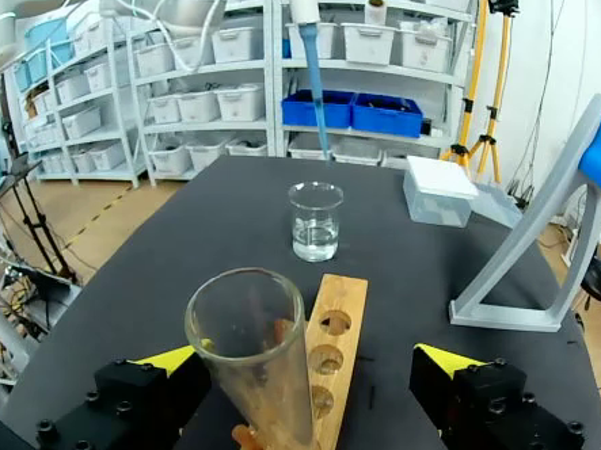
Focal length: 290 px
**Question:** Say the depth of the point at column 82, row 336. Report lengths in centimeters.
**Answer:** Depth: 25.0 cm.

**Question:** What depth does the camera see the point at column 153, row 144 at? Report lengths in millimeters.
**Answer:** Estimated at 2278 mm.

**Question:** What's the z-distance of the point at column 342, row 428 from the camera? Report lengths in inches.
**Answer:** Depth: 7.4 in.

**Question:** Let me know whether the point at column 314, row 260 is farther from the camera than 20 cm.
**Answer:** yes

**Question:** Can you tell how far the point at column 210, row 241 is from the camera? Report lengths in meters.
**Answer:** 0.399 m.

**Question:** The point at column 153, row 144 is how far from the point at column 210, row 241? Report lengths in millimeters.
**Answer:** Straight line: 2353 mm.

